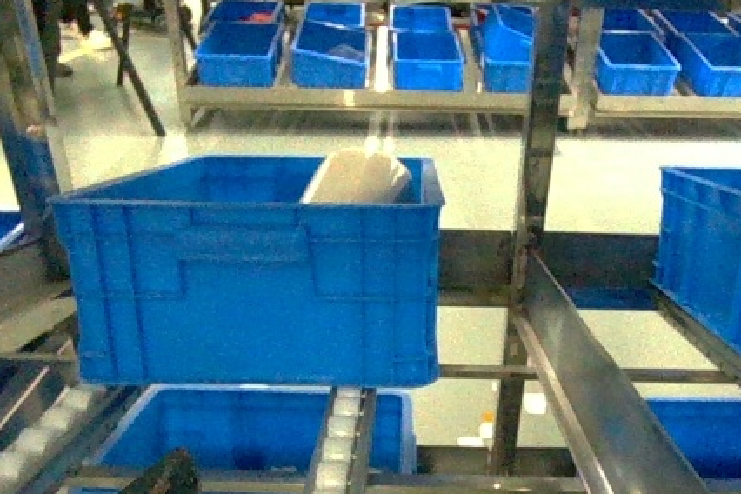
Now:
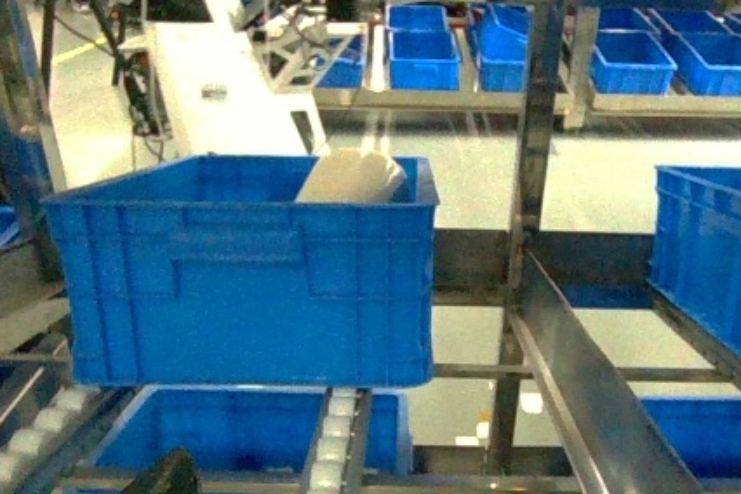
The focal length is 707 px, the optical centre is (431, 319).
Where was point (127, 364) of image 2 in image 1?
[133, 363]
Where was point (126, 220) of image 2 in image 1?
[132, 219]
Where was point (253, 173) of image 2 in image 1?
[257, 173]
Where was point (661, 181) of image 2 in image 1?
[666, 182]
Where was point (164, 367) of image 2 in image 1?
[169, 367]
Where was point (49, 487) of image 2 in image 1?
[55, 486]
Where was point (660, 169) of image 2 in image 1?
[664, 170]
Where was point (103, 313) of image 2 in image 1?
[109, 313]
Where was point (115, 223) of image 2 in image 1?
[121, 223]
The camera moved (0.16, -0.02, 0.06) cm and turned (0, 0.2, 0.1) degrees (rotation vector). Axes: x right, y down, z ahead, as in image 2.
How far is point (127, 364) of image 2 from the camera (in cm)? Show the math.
Same point in image 1: (133, 363)
Lens distortion: small
Corrected for the turn = (133, 363) rotated by (0, -0.2, -0.1) degrees = (130, 364)
Parallax in x = 130 - 127 = 3 px, too small to triangulate
Depth ≈ 60.1 cm
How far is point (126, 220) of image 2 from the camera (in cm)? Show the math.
Same point in image 1: (132, 219)
Lens distortion: small
Corrected for the turn = (132, 219) rotated by (0, -0.2, -0.1) degrees = (129, 219)
Parallax in x = 129 - 126 = 3 px, too small to triangulate
Depth ≈ 55.9 cm
